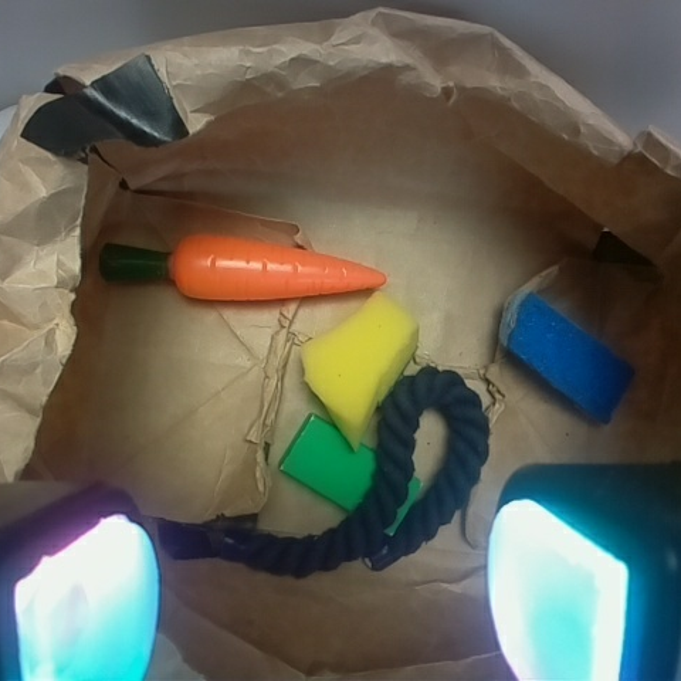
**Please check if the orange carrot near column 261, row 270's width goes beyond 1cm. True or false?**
True

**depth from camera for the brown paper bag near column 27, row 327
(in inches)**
Maybe 5.0in.

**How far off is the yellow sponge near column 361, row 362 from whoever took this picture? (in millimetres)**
The yellow sponge near column 361, row 362 sits about 199mm away.

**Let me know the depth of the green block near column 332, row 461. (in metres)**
Roughly 0.212m.

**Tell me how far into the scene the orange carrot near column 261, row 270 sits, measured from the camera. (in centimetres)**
The depth is 20.9cm.

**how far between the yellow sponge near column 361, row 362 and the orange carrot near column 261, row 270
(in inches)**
Around 2.4in.

